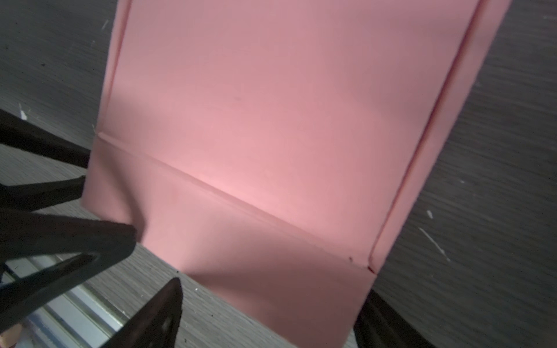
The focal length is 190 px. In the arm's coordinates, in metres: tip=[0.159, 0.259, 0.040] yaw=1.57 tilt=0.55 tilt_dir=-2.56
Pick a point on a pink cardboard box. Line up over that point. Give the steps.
Pink cardboard box: at (279, 112)
Spot straight below the gripper: (269, 286)
Error right in the image ≈ 0.009 m
Error up in the image ≈ 0.073 m
Image right, in the arm's axes = (cos(yaw), sin(yaw)) = (cos(1.57), sin(1.57)) = (0.001, 1.000)
Image up, in the arm's axes = (-sin(yaw), cos(yaw)) = (-1.000, 0.001)
Move = error right × image right + error up × image up = 0.009 × (0.001, 1.000) + 0.073 × (-1.000, 0.001) = (-0.073, 0.009) m
Target = tip + move = (0.159, 0.259) + (-0.073, 0.009) = (0.086, 0.268) m
Length of the move = √((-0.073)² + 0.009²) = 0.074 m
Lined up before the move (within 0.02 m)? 0.074 ≥ 0.02, so no
